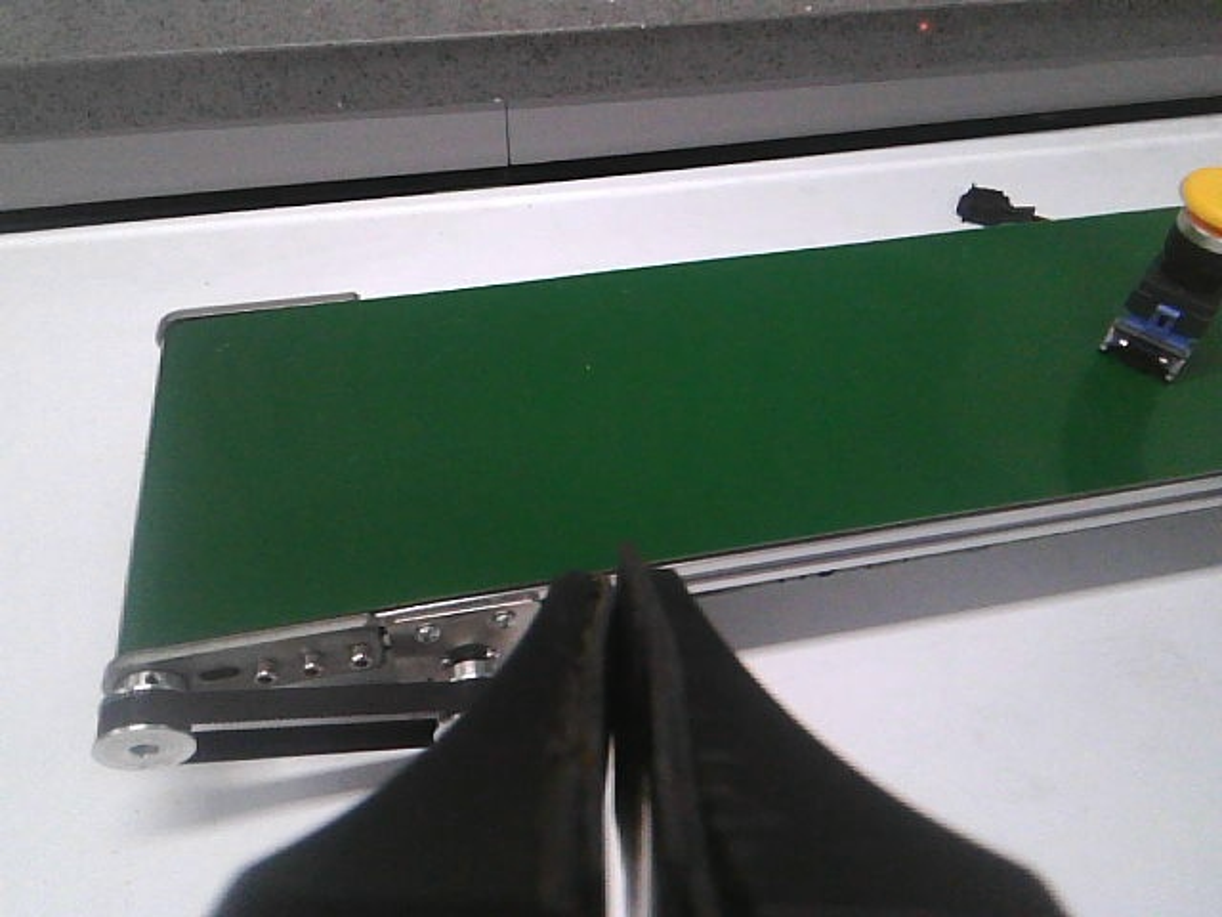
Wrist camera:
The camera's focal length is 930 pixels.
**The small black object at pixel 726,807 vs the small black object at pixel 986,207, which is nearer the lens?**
the small black object at pixel 726,807

